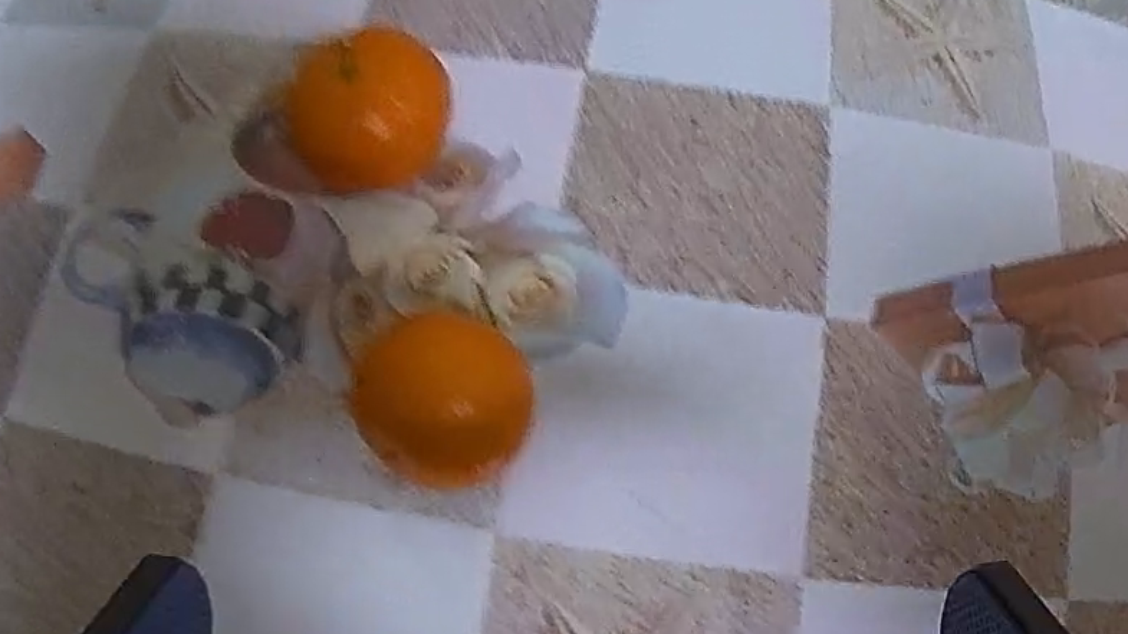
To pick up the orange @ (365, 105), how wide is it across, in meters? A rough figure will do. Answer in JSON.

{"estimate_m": 0.04}

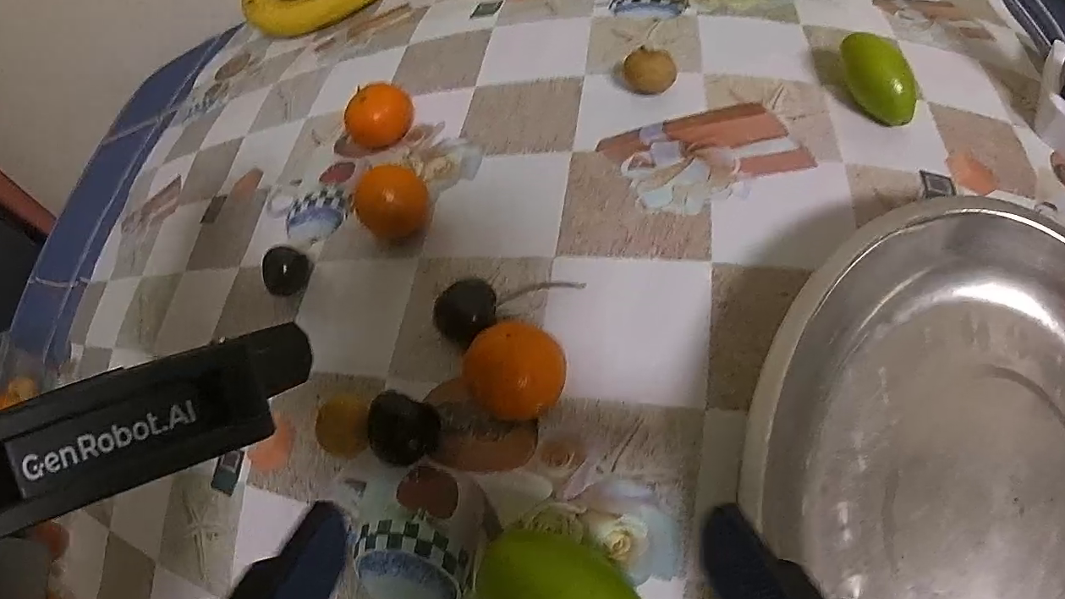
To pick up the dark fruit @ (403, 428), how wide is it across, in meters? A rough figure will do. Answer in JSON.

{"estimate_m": 0.03}

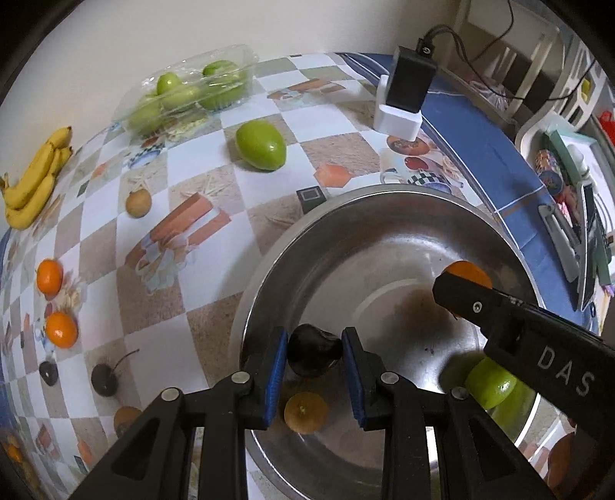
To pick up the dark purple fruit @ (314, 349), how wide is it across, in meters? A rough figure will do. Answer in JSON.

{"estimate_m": 0.03}

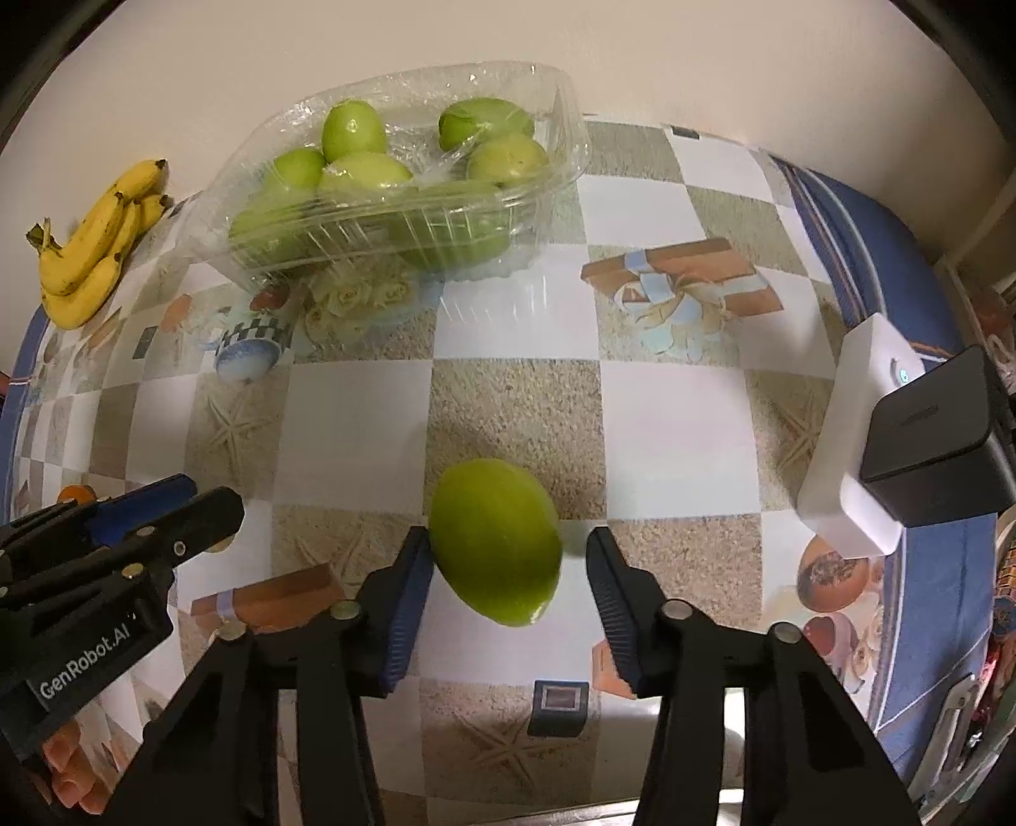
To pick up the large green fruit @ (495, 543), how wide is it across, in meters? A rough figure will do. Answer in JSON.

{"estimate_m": 0.04}

